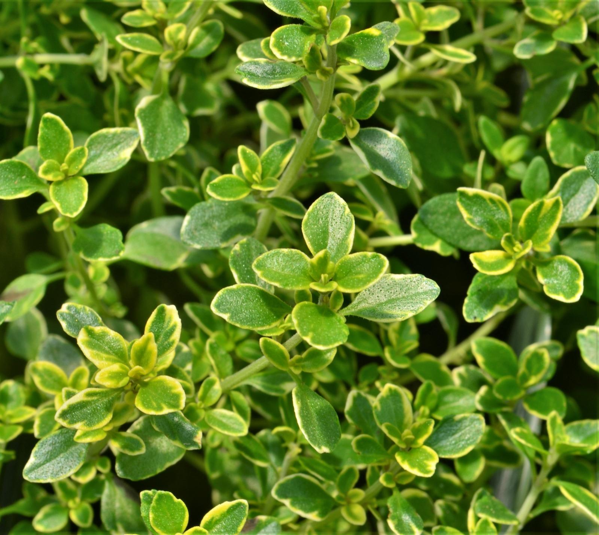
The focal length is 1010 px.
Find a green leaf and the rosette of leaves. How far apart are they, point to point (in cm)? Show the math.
Green leaf: at (394, 298), depth ≈ 11.5 cm
Rosette of leaves: at (322, 281), depth ≈ 11.6 cm
Difference in the image plane ≈ 0.8 cm
Depth difference = 11.6 - 11.5 = 0.1 cm
Total distance = sqrt(difference in the image plane^2 + depth difference^2) = sqrt(0.8^2 + 0.1^2) = 0.8 cm
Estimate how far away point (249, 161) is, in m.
0.132
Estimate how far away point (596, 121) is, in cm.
15.6
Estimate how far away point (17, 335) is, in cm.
15.8
